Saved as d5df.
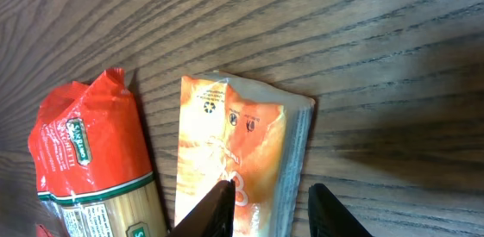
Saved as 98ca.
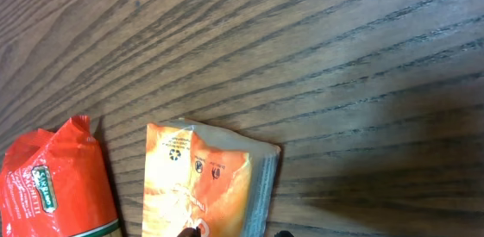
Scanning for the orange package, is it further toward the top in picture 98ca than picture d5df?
No.
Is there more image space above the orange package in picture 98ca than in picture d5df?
Yes.
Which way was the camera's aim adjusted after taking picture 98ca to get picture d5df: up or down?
Down.
